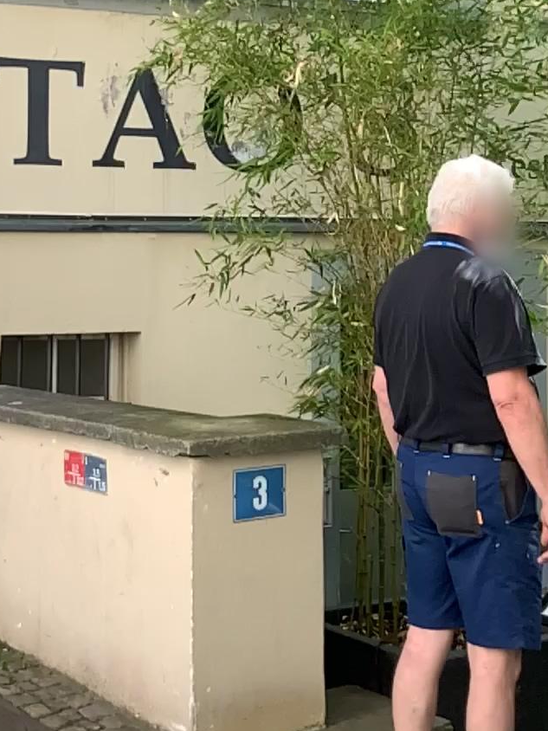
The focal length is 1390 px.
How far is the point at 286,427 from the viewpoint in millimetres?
4566

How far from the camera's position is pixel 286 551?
4522 mm

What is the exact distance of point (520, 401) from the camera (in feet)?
11.2

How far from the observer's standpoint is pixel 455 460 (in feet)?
11.5

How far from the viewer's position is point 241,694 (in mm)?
4443

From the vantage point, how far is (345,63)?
15.9ft

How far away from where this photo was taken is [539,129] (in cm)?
492

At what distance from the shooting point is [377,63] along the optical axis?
15.7ft

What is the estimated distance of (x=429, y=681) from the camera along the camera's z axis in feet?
12.3
